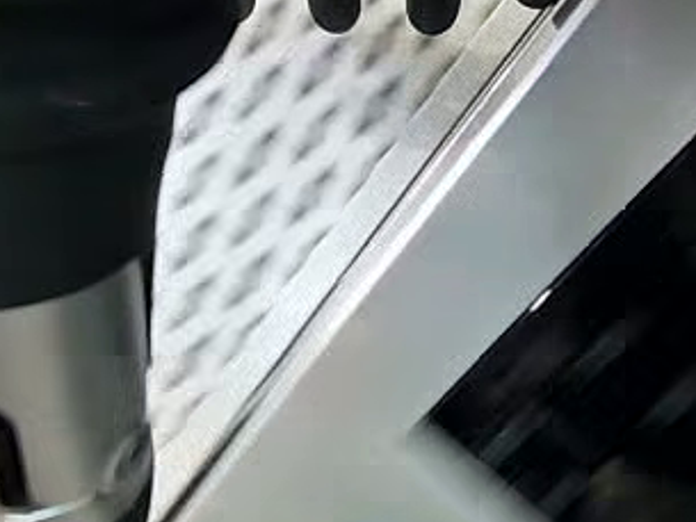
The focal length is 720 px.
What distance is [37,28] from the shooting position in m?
0.051

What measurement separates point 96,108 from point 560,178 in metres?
0.136

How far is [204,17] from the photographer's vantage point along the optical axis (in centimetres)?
6.2

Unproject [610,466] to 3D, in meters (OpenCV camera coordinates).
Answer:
(0.068, 0.053, 0.188)

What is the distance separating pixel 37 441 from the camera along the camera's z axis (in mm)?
78

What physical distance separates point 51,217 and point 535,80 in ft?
0.438

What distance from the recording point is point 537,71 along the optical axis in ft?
0.549

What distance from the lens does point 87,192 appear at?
6.1 centimetres

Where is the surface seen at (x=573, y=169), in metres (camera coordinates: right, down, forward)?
(0.055, -0.022, 0.170)

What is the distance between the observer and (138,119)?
6.1cm

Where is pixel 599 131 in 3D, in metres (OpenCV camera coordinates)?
(0.059, -0.031, 0.166)

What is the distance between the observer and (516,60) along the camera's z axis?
178mm

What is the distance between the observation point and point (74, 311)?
0.069m

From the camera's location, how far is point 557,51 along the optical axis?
0.540 ft
